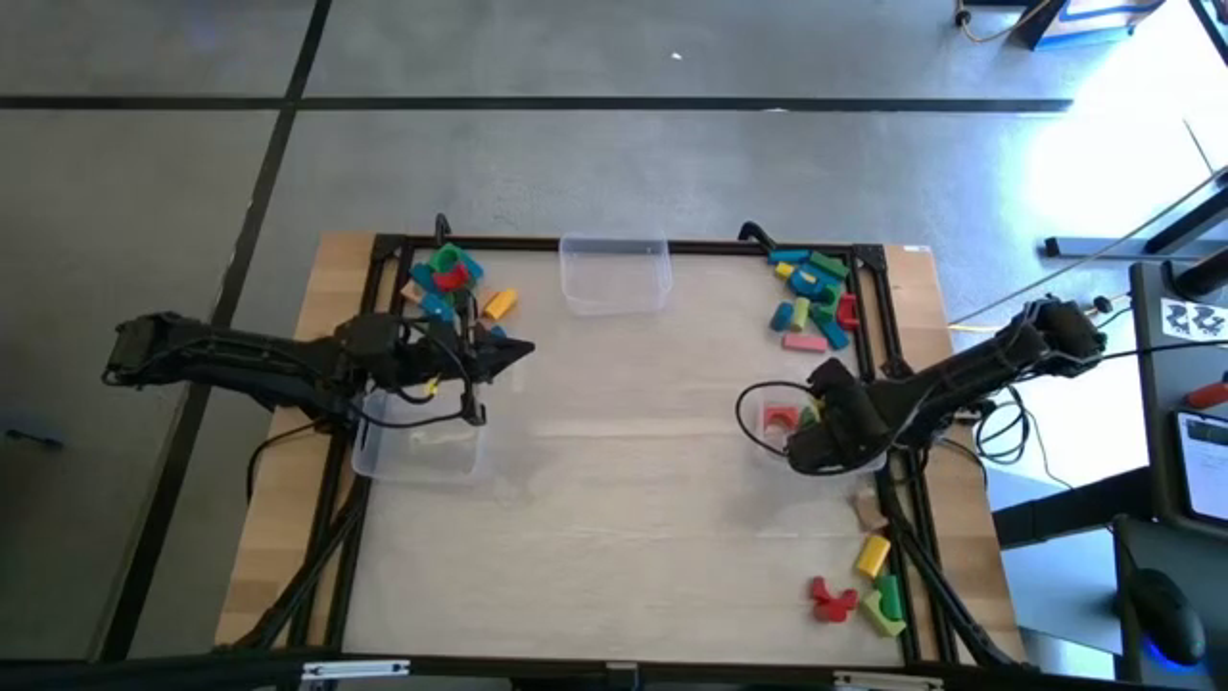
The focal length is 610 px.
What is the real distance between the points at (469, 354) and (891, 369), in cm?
58.0
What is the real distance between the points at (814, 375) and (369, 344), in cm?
59.4
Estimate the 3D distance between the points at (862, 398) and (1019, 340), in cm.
17.5
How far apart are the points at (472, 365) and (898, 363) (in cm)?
58.2
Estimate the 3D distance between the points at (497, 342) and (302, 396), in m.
0.324
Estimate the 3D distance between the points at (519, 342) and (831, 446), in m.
0.423
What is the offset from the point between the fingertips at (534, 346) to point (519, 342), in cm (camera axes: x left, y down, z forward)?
1.9, -0.5, -0.6
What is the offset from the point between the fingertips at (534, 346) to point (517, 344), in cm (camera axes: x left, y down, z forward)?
2.2, -0.3, -0.8
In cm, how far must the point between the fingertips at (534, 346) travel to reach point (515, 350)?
2.6
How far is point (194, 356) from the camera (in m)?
0.735
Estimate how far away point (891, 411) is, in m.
0.701
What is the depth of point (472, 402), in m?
0.757
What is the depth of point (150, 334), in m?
0.763
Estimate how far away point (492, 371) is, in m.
0.816
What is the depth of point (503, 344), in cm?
79.9
